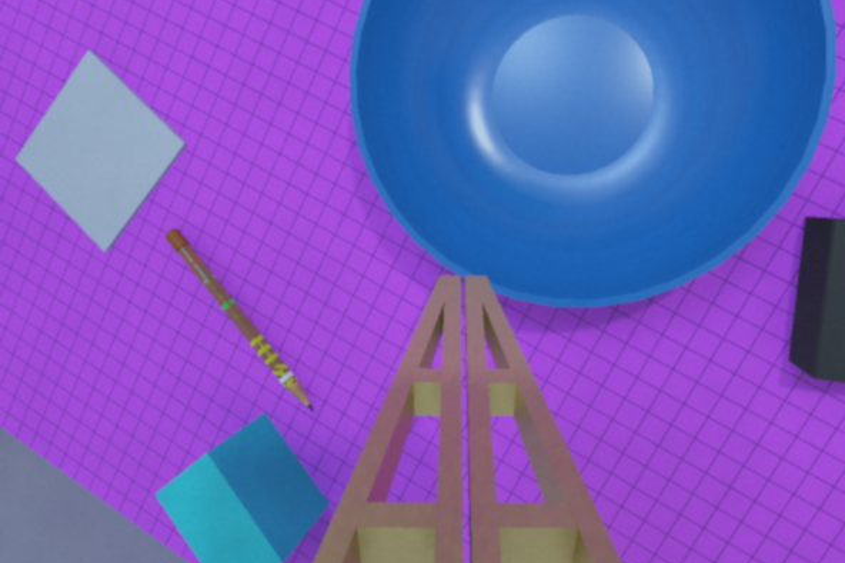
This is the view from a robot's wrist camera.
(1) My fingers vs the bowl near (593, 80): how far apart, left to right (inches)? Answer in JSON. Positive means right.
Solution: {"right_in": 2.3}
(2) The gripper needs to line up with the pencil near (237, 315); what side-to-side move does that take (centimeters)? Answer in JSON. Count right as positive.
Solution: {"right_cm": -11.2}
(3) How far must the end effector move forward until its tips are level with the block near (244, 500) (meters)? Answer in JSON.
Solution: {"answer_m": 0.060}
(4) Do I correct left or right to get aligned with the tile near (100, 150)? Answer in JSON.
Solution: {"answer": "left"}
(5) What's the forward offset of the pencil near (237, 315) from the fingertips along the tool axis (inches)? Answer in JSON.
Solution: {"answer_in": 5.0}
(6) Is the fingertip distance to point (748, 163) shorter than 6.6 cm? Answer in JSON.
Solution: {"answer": false}
